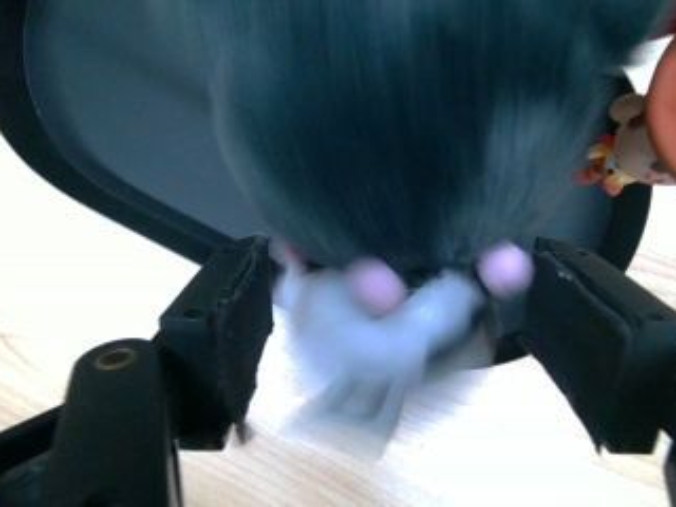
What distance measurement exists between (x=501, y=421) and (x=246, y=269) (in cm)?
17.9

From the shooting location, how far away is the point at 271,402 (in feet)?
0.76

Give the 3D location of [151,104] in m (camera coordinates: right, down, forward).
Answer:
(-0.089, -0.071, 0.223)

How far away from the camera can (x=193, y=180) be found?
224 millimetres

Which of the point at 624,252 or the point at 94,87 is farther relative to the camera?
the point at 94,87

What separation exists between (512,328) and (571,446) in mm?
67

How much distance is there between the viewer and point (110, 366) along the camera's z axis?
67 mm

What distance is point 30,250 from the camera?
0.790ft

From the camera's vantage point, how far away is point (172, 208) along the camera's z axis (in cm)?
22.6

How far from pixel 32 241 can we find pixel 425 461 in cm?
22.7

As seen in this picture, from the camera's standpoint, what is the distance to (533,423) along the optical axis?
0.708 ft

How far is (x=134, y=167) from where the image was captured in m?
0.23

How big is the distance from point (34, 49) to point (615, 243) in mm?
286

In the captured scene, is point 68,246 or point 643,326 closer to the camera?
point 643,326

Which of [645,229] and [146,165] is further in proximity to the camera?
[146,165]

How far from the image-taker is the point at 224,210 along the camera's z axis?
22.3 cm

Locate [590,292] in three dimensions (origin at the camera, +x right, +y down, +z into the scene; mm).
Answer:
(44, 7, 78)
